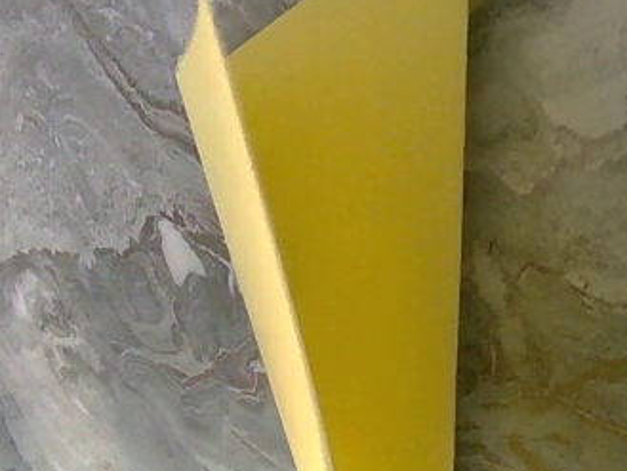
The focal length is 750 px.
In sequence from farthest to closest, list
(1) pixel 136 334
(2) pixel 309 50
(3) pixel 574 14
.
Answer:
(1) pixel 136 334 > (2) pixel 309 50 > (3) pixel 574 14

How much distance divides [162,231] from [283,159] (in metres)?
0.09

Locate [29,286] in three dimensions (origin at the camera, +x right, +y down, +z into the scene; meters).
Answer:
(-0.133, 0.024, 0.351)

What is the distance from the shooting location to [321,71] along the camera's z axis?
102 mm

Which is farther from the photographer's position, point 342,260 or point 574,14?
point 342,260

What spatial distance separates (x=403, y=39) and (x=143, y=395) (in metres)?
0.20

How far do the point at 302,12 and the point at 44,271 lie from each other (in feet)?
0.80

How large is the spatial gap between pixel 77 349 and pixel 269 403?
169mm

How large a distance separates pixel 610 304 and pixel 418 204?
0.03 meters

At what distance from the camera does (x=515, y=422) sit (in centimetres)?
11.0

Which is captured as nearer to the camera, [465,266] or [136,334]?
[465,266]

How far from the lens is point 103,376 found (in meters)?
0.30

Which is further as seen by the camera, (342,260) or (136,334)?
(136,334)

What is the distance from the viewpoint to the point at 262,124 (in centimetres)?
11.0

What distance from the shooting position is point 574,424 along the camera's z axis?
0.328 ft

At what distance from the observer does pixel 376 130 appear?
0.328ft

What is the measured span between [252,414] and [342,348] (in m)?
0.08

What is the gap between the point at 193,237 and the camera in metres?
0.18

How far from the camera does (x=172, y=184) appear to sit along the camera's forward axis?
17.8 centimetres

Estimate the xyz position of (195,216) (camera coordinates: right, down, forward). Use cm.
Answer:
(-2.7, -0.4, 17.4)

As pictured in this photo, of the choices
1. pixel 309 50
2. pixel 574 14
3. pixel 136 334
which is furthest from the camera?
pixel 136 334

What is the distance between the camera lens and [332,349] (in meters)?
0.12

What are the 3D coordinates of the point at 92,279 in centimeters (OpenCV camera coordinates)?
(-7.7, 1.6, 26.2)
